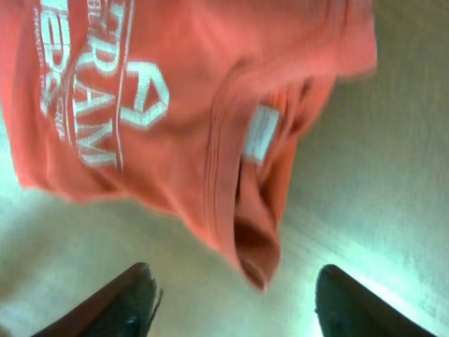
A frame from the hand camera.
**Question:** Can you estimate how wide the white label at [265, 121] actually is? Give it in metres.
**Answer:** I'd put it at 0.014 metres.

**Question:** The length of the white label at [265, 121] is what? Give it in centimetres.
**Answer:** 3.3 centimetres, roughly.

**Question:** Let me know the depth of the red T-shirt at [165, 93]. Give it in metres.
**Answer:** About 0.186 metres.

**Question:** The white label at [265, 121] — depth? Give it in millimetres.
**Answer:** 182 millimetres or so.

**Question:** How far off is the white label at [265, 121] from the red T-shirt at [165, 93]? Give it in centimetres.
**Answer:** Around 6.4 centimetres.

